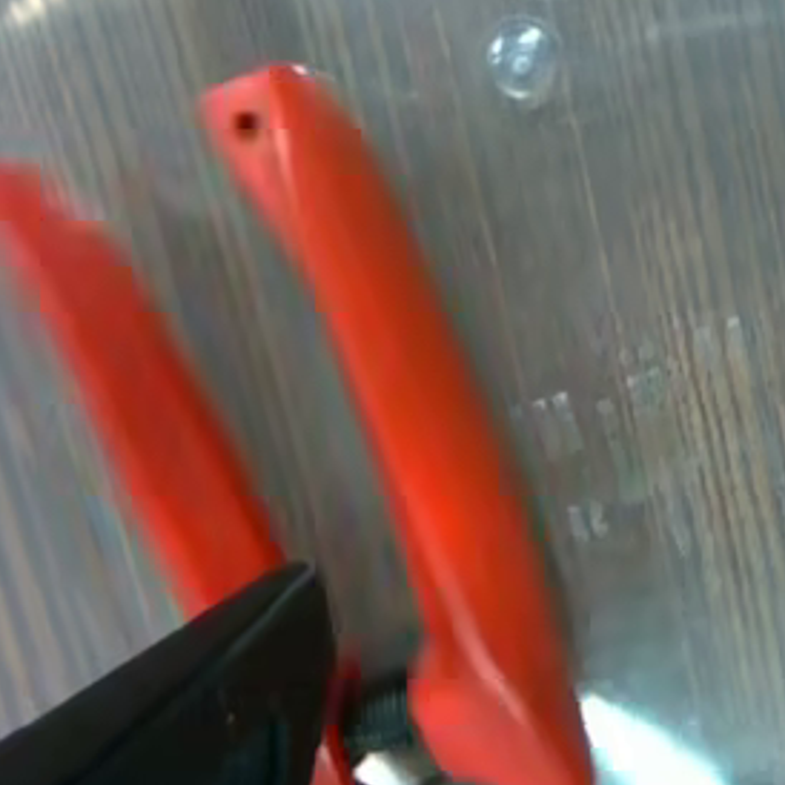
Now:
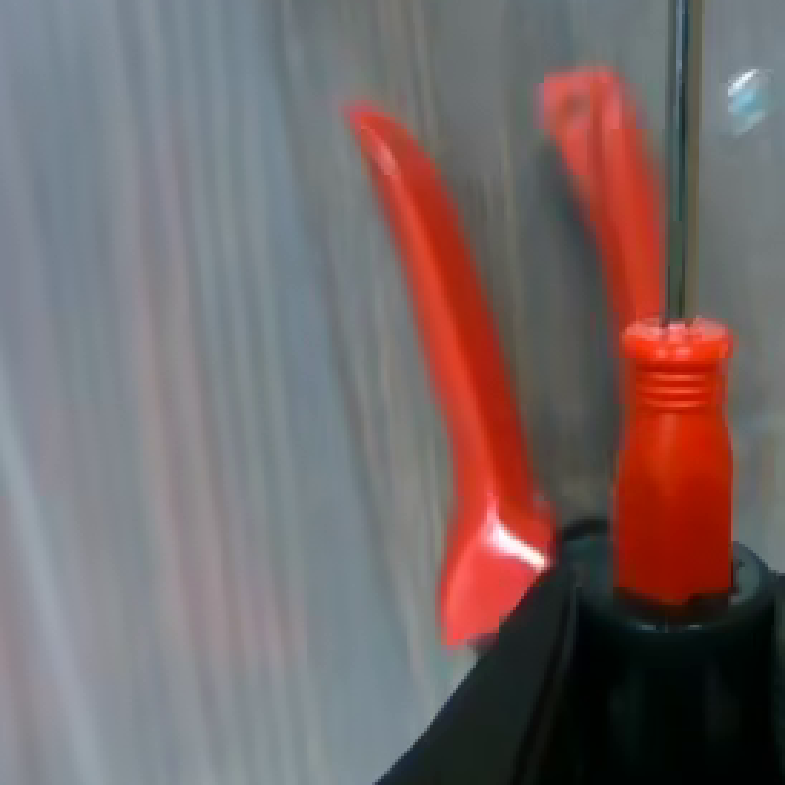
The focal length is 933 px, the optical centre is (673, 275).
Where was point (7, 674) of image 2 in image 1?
out of view
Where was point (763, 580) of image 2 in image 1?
on the gripper
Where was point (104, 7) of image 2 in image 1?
out of view
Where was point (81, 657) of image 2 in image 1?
out of view
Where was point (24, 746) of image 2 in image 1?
out of view
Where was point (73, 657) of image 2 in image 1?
out of view
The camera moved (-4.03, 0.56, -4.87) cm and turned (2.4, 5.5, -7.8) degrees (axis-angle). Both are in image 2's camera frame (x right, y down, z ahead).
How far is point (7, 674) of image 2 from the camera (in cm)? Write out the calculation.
In image 1: out of view, so can't triangulate
Depth ≈ 17.6 cm
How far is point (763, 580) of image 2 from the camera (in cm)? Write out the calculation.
In image 1: it moves with the camera, so can't triangulate
Depth ≈ 8.5 cm
